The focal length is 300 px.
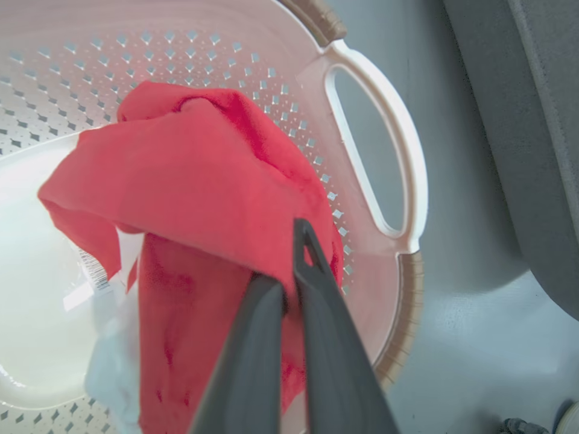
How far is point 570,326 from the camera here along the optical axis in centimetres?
44.6

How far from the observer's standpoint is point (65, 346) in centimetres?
22.7

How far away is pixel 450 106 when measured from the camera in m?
0.380

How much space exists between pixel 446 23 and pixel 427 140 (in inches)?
6.51

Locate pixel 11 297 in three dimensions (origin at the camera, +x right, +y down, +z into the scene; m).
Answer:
(-0.205, 0.060, 0.217)

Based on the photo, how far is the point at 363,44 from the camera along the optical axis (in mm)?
339

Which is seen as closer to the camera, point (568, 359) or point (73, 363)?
point (73, 363)

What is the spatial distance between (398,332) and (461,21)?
13.84 inches

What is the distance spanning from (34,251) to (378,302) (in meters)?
0.249

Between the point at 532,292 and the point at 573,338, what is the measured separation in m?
0.137

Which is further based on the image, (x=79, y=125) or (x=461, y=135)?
(x=461, y=135)

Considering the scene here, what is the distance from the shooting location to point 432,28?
377 mm

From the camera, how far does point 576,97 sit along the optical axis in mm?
229

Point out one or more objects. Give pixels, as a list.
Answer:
- red garment [196, 181]
- basket [408, 181]

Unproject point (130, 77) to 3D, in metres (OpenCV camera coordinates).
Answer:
(-0.102, -0.090, 0.188)

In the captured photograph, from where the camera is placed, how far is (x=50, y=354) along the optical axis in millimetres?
224

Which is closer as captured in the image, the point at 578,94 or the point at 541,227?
the point at 578,94

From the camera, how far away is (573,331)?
449mm
